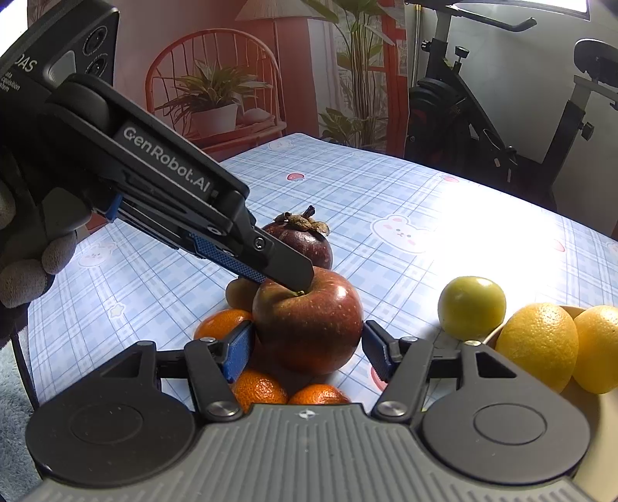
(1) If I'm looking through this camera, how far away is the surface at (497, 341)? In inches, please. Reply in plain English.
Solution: In camera coordinates, the surface at (497, 341) has a depth of 5.4 in.
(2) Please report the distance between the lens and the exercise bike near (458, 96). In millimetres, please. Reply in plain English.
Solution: From the viewpoint of this photo, the exercise bike near (458, 96) is 824 mm away.
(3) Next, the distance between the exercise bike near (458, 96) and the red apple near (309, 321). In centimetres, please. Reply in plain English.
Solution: The distance separating the exercise bike near (458, 96) and the red apple near (309, 321) is roughly 107.7 cm.
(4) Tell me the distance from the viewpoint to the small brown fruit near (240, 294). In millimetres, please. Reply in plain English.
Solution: The small brown fruit near (240, 294) is at a depth of 188 mm.
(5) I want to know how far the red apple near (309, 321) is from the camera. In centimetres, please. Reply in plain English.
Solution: The distance from the camera to the red apple near (309, 321) is 12.0 cm.
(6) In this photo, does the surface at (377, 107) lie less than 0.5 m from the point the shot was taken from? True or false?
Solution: False
